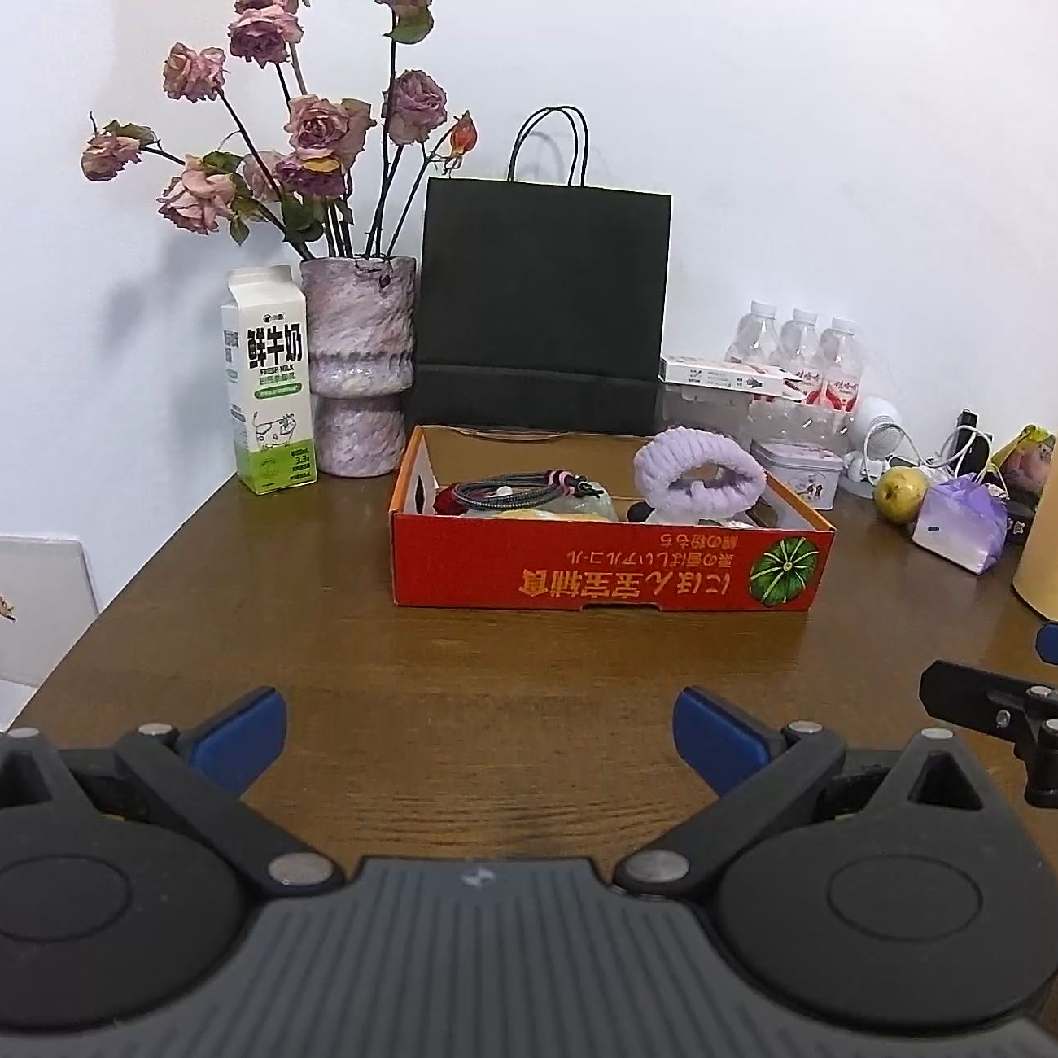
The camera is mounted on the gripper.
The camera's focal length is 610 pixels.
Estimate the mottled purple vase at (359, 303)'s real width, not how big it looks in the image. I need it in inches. About 4.2 in.
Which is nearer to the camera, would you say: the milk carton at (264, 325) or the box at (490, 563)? The box.
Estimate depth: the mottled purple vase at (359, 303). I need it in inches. About 22.4 in.
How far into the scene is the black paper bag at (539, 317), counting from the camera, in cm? About 59.2 cm.
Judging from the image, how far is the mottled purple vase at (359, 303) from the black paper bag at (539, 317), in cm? About 18.4 cm.
